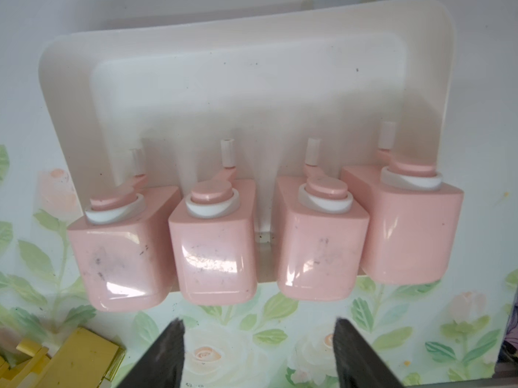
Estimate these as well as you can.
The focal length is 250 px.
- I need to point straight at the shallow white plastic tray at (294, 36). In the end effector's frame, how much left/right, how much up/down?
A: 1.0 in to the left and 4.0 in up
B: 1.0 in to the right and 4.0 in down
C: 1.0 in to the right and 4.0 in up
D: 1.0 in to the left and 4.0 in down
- C
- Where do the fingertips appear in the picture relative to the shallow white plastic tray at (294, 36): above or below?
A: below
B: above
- A
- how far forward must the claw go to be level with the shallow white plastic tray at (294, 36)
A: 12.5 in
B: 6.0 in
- B
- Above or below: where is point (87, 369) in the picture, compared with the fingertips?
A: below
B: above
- A
